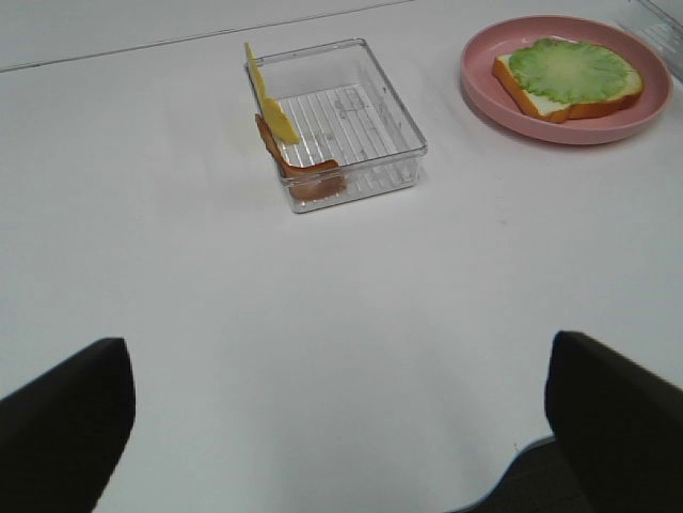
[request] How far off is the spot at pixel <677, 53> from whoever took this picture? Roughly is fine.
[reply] 24 inches.
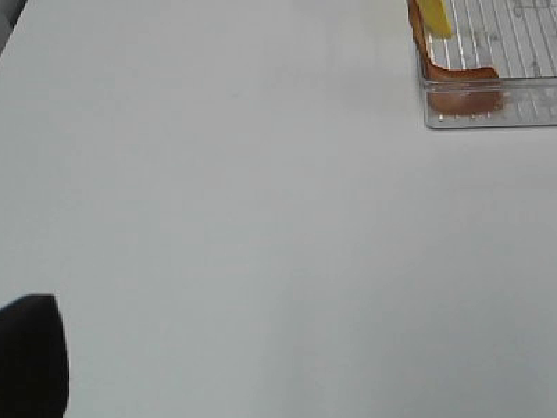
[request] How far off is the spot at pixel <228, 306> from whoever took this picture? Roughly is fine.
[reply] 16 inches.
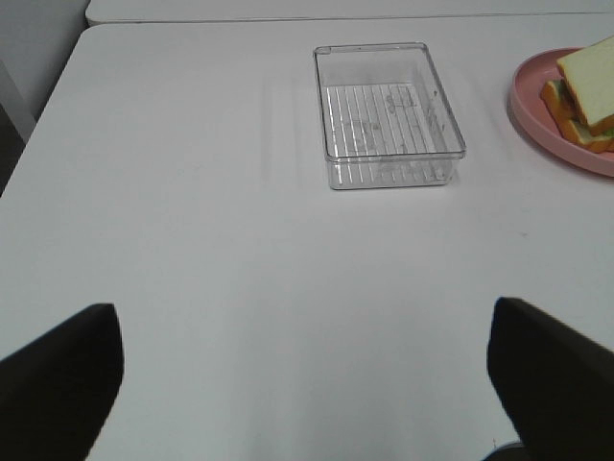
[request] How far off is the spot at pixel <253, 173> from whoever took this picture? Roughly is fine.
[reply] 19 inches.
